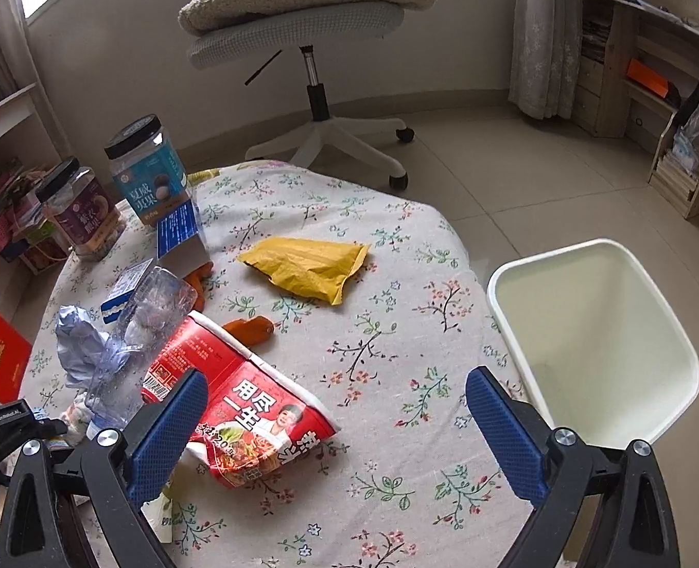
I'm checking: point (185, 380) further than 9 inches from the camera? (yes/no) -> No.
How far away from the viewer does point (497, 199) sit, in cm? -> Around 77.3 centimeters.
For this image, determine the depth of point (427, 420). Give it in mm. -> Around 210 millimeters.
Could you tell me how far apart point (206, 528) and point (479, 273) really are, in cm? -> Around 62.7 centimeters.
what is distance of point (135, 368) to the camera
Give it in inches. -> Around 10.1 inches.
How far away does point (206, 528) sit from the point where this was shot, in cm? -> Around 16.5 centimeters.
